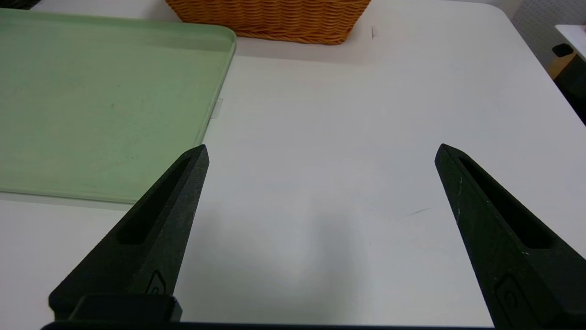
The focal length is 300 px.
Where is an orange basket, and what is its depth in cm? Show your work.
Position in the image: (300, 21)
Edge pixels: (188, 22), (355, 22)
Size in the image = 355 − 188 = 167 px
Real size ≈ 21.9 cm
Depth = focal length × real size / size in the image = 300 × 21.9 / 167 = 39.3 cm
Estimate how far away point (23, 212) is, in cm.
23.2
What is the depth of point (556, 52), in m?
0.99
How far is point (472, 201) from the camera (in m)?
0.10
